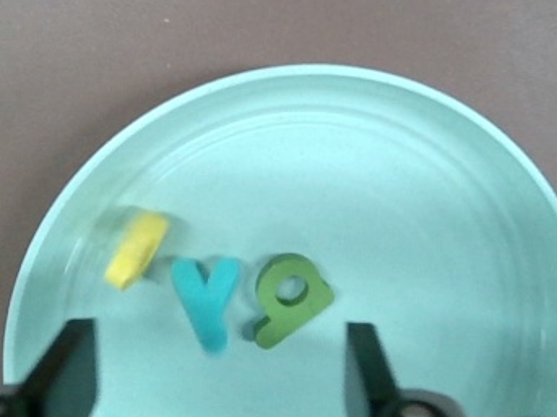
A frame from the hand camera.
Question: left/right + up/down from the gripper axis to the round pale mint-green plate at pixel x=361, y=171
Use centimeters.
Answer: 4.6 to the right / 3.5 up

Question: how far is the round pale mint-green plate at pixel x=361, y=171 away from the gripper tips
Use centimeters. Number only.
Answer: 8.8

